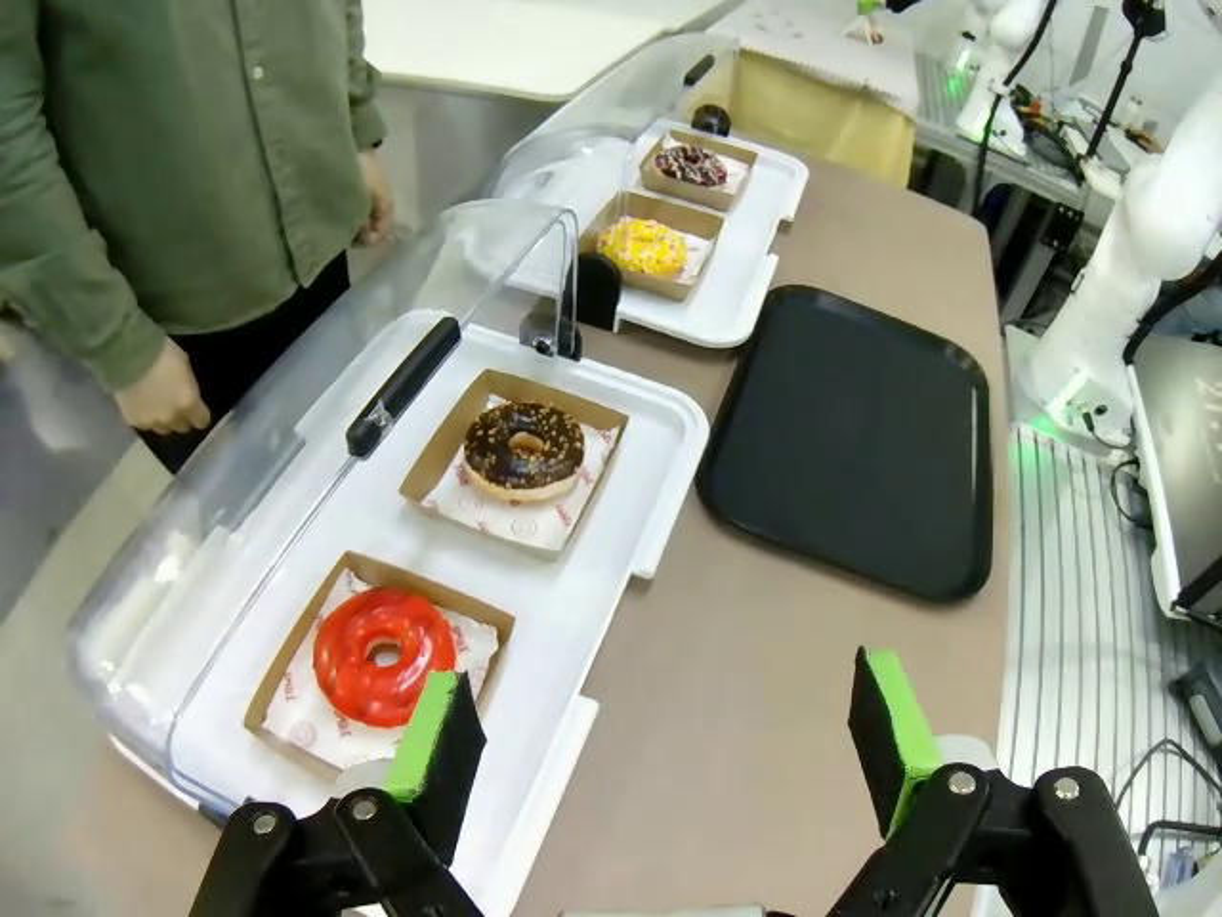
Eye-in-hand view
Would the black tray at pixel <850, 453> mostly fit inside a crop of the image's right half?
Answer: Yes
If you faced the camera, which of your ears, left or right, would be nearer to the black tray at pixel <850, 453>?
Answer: Left
